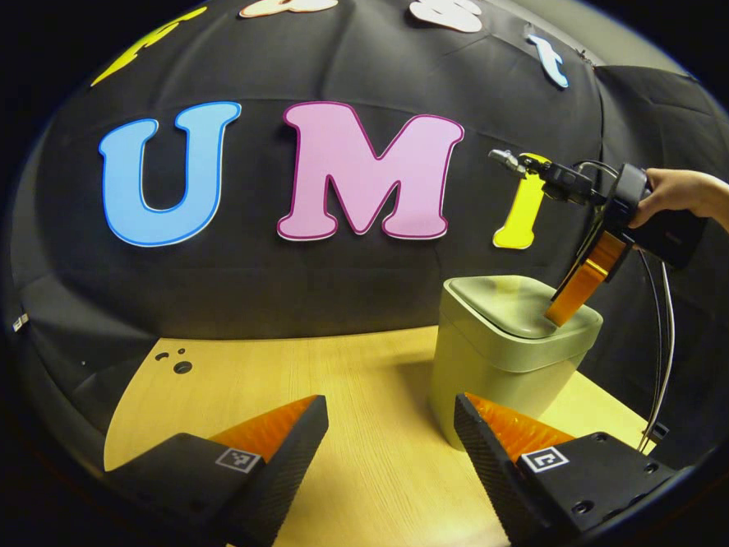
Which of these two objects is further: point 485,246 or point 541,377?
point 485,246

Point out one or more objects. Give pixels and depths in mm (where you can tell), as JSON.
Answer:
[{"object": "pale green desktop bin", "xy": [493, 374], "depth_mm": 249}, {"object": "wooden table", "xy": [353, 481]}]

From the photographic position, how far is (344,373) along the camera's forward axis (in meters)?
0.535

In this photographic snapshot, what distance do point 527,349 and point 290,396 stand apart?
0.438 metres

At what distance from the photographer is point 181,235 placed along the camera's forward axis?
0.396m

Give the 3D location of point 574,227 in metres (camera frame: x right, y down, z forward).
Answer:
(0.676, -0.179, 0.642)

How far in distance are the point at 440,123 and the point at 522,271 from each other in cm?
50.2

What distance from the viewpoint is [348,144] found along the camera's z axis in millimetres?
400

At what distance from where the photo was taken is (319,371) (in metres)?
0.538

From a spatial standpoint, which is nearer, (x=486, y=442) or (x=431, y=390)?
(x=486, y=442)

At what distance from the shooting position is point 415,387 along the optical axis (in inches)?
19.23

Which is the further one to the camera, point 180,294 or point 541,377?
point 180,294

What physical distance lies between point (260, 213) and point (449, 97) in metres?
0.451

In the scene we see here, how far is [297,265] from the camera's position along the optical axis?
1.675 feet

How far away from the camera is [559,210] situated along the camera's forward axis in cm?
59.1

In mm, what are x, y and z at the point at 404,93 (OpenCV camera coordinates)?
(65, -384, 379)

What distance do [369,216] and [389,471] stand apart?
0.501 meters

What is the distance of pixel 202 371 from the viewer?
49.4 centimetres
